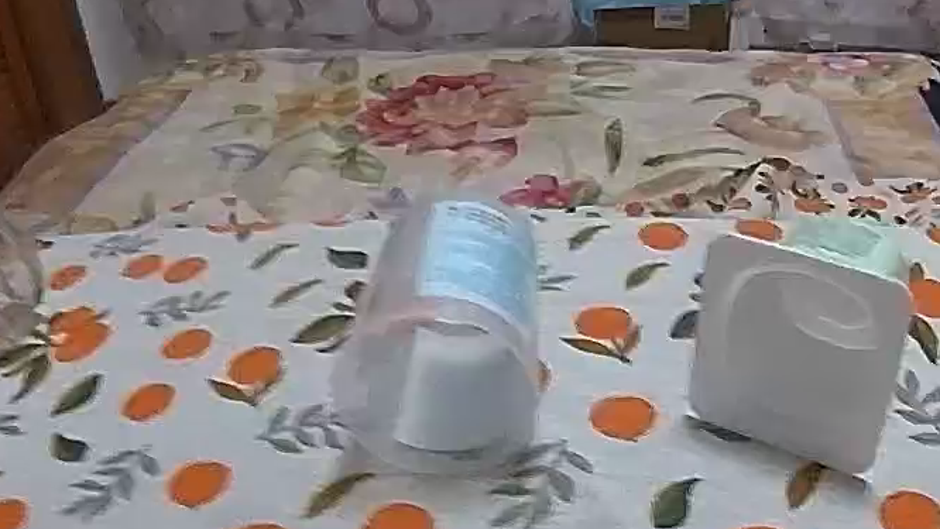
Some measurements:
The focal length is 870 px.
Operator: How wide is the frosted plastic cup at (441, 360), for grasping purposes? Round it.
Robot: 5 centimetres
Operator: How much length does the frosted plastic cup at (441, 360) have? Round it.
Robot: 9 centimetres
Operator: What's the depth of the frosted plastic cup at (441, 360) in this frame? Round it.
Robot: 24 centimetres
